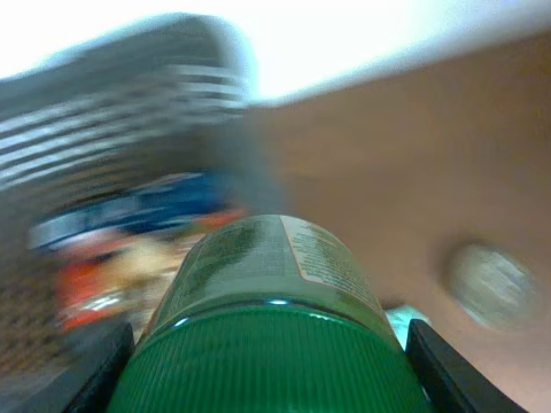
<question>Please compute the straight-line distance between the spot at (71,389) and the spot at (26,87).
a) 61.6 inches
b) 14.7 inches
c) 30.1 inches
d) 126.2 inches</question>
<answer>b</answer>
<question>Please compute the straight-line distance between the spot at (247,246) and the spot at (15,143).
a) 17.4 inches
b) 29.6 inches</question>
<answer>a</answer>
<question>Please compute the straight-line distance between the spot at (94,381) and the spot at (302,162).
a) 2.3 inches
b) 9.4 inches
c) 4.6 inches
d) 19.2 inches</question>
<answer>d</answer>
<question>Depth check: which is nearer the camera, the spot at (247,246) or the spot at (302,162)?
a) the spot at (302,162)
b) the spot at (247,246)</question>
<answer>b</answer>
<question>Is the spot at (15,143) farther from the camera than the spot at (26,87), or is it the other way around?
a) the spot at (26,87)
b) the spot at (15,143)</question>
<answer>b</answer>
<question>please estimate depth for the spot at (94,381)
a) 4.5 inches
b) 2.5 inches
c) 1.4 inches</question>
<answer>b</answer>
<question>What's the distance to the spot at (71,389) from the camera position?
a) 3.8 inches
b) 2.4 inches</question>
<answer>b</answer>
